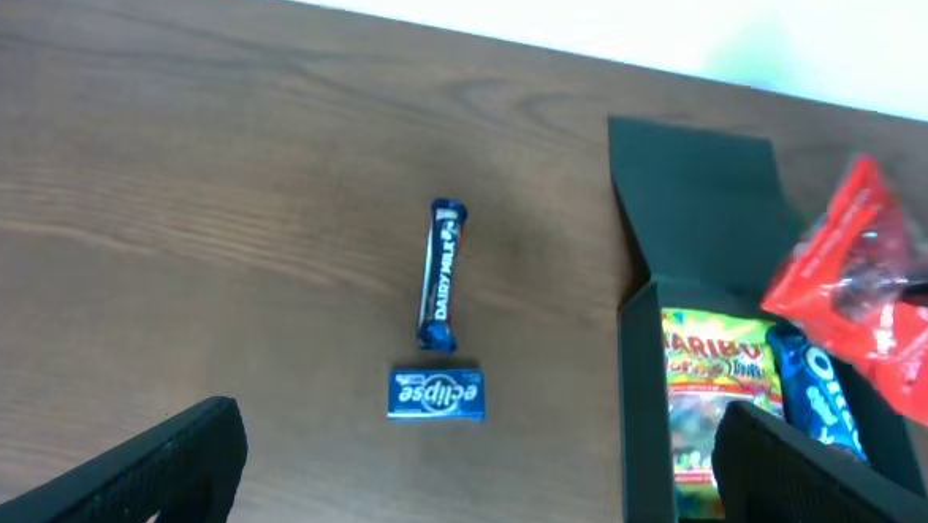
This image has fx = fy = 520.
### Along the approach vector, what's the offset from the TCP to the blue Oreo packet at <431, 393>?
In the gripper's forward direction, the gap from the tips to the blue Oreo packet at <431, 393> measures 24.4 centimetres.

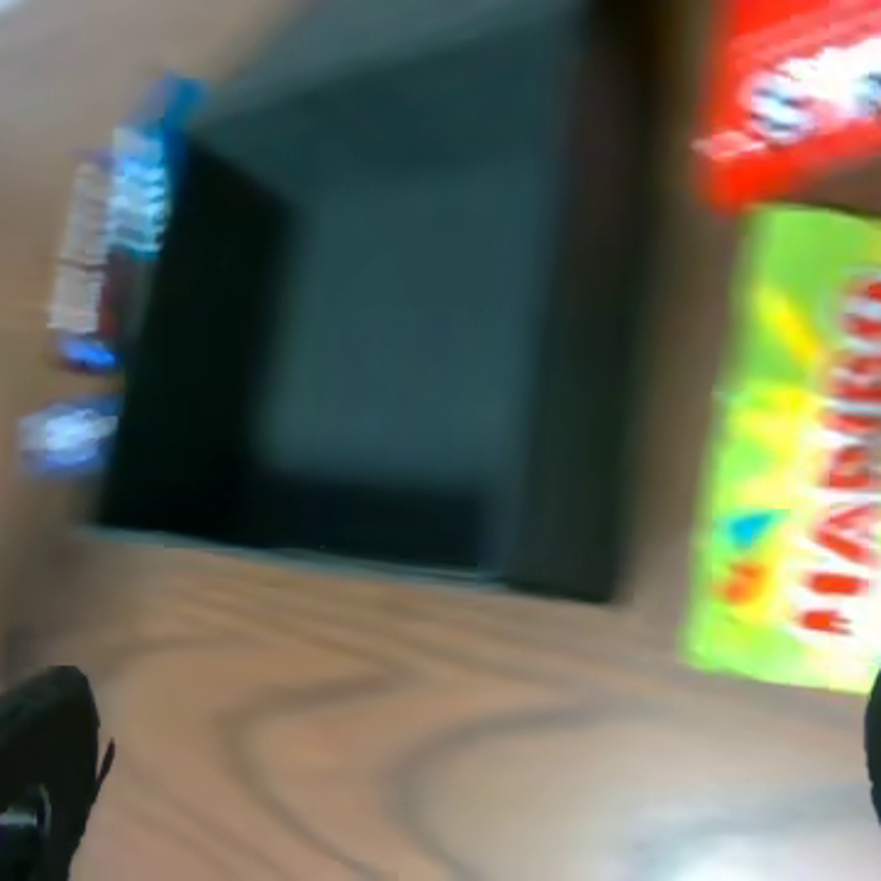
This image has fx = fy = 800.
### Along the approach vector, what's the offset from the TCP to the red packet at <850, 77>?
In the gripper's forward direction, the gap from the tips to the red packet at <850, 77> measures 19.7 centimetres.

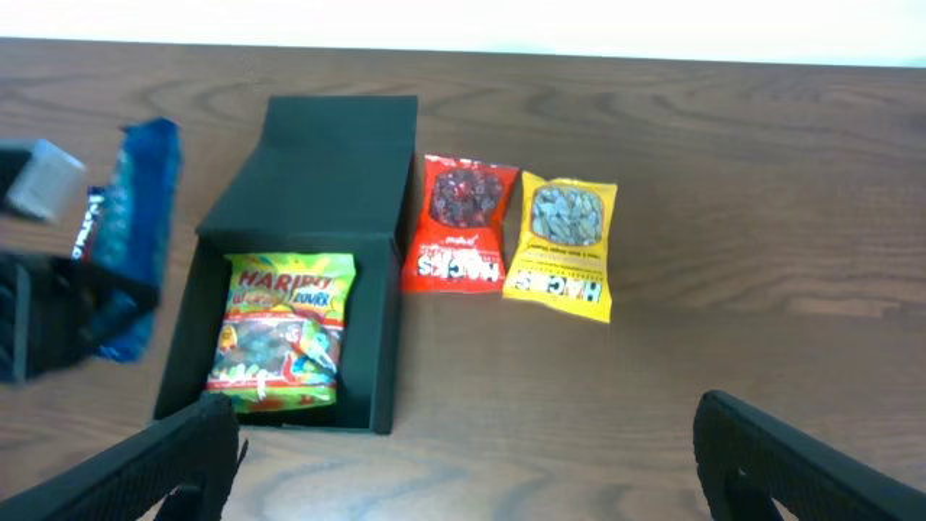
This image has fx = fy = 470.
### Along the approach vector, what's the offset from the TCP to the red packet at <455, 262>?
In the gripper's forward direction, the gap from the tips to the red packet at <455, 262> measures 38.8 centimetres.

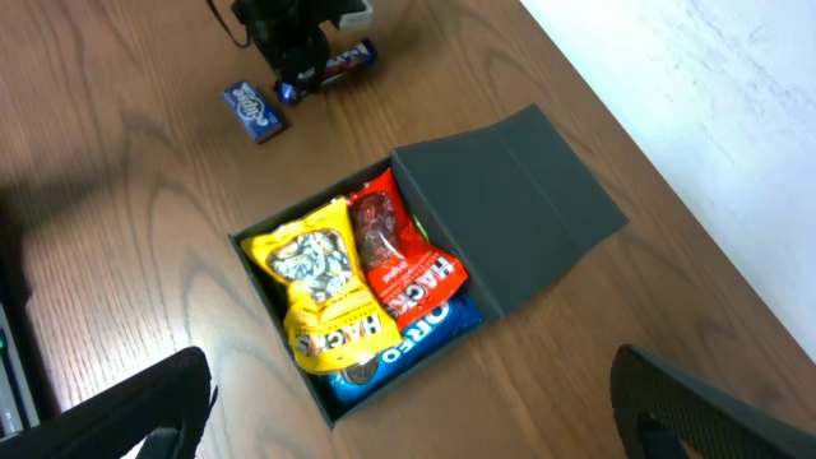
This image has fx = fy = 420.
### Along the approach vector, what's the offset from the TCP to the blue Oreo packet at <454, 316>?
In the gripper's forward direction, the gap from the tips to the blue Oreo packet at <454, 316> measures 27.4 centimetres.

